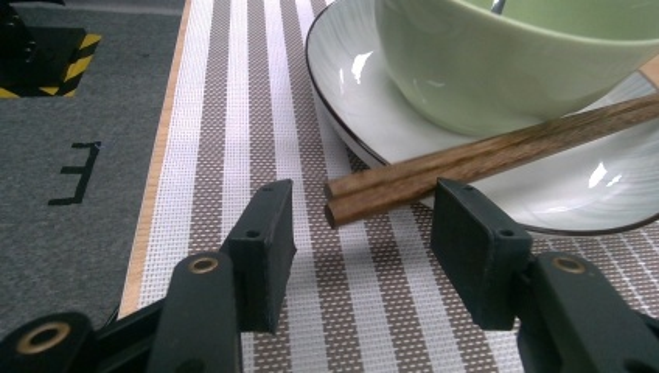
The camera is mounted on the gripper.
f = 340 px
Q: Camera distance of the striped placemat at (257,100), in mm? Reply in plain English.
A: The striped placemat at (257,100) appears at a camera distance of 176mm.
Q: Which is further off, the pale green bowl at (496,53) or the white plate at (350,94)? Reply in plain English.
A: Measured from the camera, the farther of the pale green bowl at (496,53) and the white plate at (350,94) is the white plate.
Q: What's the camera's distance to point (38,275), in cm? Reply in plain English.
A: The z-distance from the camera to point (38,275) is 69.6cm.
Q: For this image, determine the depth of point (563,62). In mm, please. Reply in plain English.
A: Point (563,62) lies at roughly 105mm from the camera.
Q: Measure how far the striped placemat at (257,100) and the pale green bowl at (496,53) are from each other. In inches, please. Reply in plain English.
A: The distance of the striped placemat at (257,100) from the pale green bowl at (496,53) is about 4.5in.
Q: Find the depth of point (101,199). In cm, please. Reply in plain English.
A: Along the camera's viewing axis, point (101,199) is 81.5cm out.
